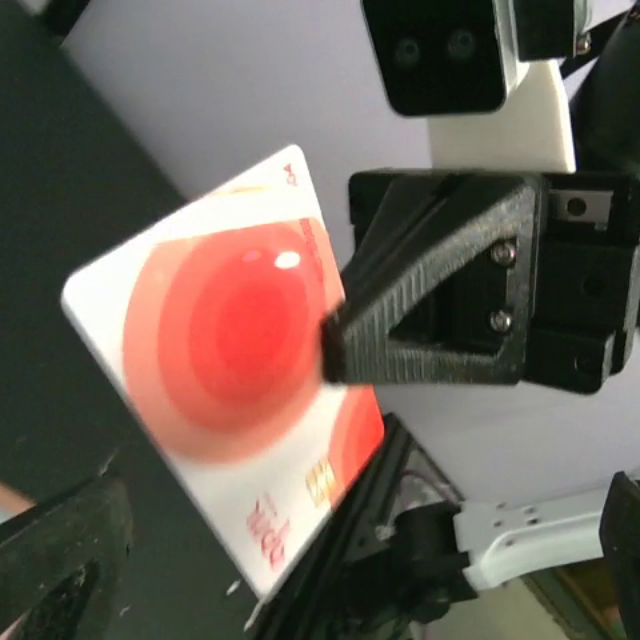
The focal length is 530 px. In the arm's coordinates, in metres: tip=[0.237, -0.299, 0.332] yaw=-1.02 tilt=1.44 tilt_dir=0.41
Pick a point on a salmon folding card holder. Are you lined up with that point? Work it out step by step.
Salmon folding card holder: at (198, 316)
Spot straight below the gripper: (254, 566)
Error right in the image ~ -0.043 m
Error up in the image ~ 0.015 m
Image right, in the arm's axes = (cos(yaw), sin(yaw)) = (cos(-1.02), sin(-1.02)) = (0.523, -0.852)
Image up, in the arm's axes = (-sin(yaw), cos(yaw)) = (0.852, 0.523)
Move = error right * image right + error up * image up = -0.043 * (0.523, -0.852) + 0.015 * (0.852, 0.523) = (-0.010, 0.044) m
Goal = tip + move = (0.237, -0.299) + (-0.010, 0.044) = (0.227, -0.255) m
Distance to move = sqrt((-0.010)**2 + 0.044**2) = 0.045 m
Lined up (within 0.02 m)? 0.045 >= 0.02, so no
